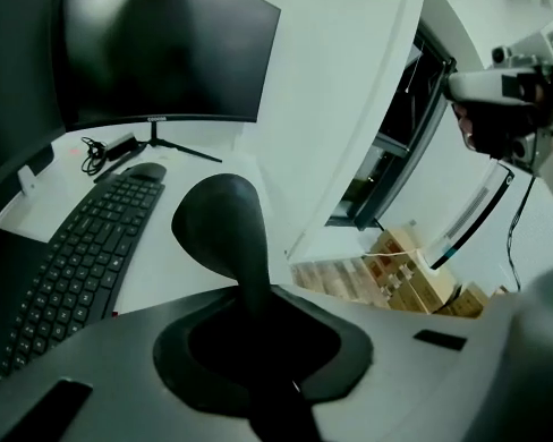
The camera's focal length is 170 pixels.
Pixel (350, 79) or pixel (380, 285): which one is farther away from the camera? Tell me briefly.
Comparing pixel (350, 79) with pixel (380, 285), the object at greater depth is pixel (380, 285).
How far back from the lens is pixel (222, 108)? Tell me briefly.
The distance between the lens and pixel (222, 108) is 39.3 centimeters.
Looking at this photo, is pixel (330, 258) or pixel (145, 176) farther from where the picture was taken? Tell me briefly.
Looking at pixel (330, 258) and pixel (145, 176), the one further back is pixel (330, 258).
Is the gap between the camera and pixel (292, 251) smaller than 280 centimeters?
Yes.
how far is pixel (222, 108) from pixel (350, 79) in real life
Tell me briefly.
The actual distance between pixel (350, 79) and pixel (222, 108) is close to 48.7 centimeters.
Taking 200 centimeters as the threshold, is pixel (314, 239) beyond it from the camera?
No.
